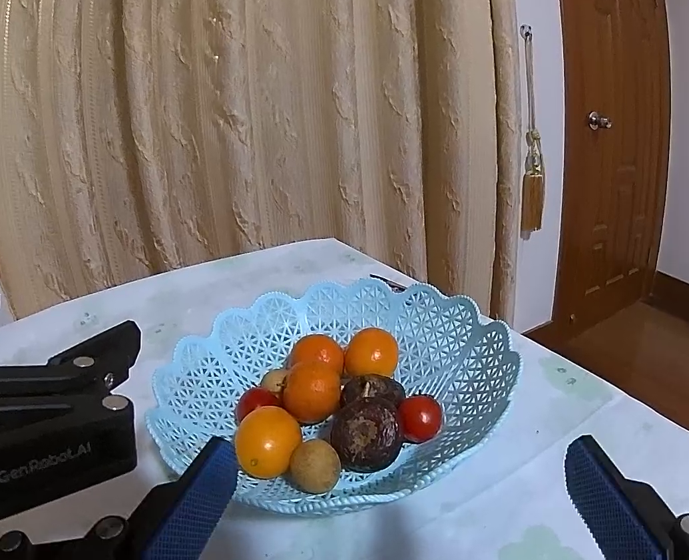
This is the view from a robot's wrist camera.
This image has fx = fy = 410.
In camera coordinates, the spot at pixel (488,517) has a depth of 6.7 inches.
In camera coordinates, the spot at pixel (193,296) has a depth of 19.3 inches.
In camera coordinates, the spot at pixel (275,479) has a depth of 8.0 inches.
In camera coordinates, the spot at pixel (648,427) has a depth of 7.9 inches.
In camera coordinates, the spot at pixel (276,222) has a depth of 34.7 inches.
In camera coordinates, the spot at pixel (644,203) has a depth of 64.6 inches.
